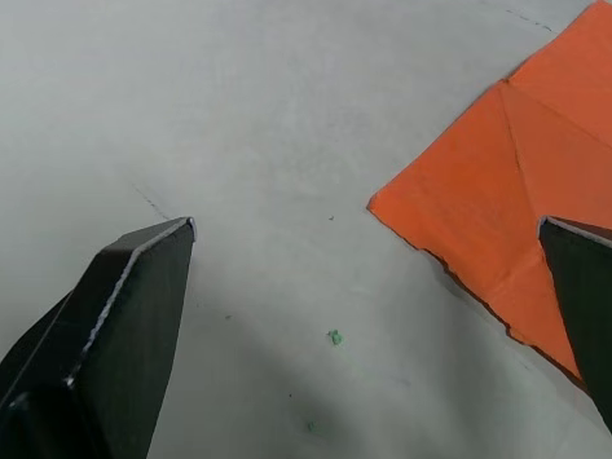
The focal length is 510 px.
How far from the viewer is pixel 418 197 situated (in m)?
0.14

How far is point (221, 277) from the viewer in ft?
0.43

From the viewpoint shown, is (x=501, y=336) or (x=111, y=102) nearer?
(x=501, y=336)

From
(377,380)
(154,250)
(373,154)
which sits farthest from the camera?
(373,154)

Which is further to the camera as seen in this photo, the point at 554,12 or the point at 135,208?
the point at 554,12

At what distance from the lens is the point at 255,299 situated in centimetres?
12.8

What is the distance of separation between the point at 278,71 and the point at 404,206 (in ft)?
0.22

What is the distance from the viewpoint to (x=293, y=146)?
0.15 metres

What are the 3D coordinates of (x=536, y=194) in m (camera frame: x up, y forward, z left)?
(0.010, 0.138, -0.064)

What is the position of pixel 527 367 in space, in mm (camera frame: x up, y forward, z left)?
(-32, 118, -52)

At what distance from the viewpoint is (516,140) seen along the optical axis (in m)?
0.15

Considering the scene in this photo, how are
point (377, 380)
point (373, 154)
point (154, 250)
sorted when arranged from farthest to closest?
point (373, 154)
point (377, 380)
point (154, 250)

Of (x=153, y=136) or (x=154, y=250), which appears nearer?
(x=154, y=250)

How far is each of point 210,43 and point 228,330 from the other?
0.10 m

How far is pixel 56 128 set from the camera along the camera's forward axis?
156 millimetres

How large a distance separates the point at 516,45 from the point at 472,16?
2.1cm

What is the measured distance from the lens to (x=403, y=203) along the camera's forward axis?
0.459 feet

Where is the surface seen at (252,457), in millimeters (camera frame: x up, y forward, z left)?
(-48, 110, 11)

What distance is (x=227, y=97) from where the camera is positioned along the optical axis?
16.3cm

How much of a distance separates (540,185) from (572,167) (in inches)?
0.54

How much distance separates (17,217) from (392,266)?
0.10 meters

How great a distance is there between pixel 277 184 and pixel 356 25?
0.249 feet

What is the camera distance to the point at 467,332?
12.2 centimetres
